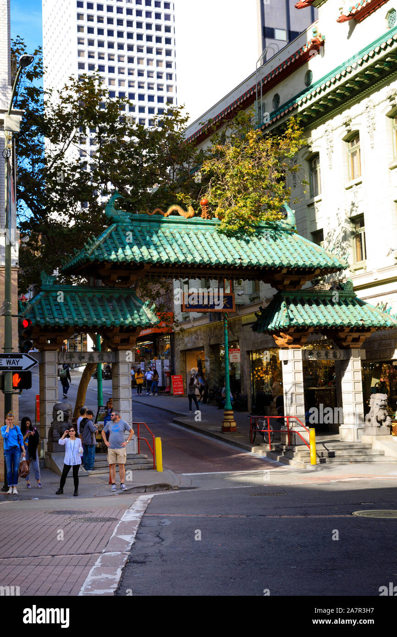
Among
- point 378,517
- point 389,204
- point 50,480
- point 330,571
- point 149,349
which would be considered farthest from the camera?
point 149,349

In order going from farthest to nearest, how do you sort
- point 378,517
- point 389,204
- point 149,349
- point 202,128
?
point 149,349 > point 202,128 > point 389,204 > point 378,517

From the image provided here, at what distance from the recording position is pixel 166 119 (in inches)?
1127

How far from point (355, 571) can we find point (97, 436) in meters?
15.7

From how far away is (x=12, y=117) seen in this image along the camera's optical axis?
57.5 ft

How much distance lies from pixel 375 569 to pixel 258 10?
42.7m

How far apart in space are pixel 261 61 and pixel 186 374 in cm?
2164

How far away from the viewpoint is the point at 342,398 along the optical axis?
918 inches

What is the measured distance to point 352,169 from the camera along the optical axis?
2852cm

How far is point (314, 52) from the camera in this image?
3142cm

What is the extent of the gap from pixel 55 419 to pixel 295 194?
17671 mm

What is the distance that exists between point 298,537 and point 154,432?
1992 centimetres

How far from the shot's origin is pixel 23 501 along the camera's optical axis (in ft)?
51.3

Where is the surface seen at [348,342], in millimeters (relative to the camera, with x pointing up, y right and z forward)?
(-821, 5224, 23125)

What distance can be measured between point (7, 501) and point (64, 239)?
44.5 ft

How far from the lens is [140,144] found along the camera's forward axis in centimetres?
2825

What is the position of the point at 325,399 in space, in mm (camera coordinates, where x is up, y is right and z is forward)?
(-3599, 5659, 29562)

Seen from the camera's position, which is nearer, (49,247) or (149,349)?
(49,247)

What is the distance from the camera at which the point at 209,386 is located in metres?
42.5

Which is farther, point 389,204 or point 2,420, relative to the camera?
point 389,204

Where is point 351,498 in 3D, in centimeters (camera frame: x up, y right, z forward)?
(-365, 309, 1343)

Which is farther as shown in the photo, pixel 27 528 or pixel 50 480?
pixel 50 480

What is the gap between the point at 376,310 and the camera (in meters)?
23.2
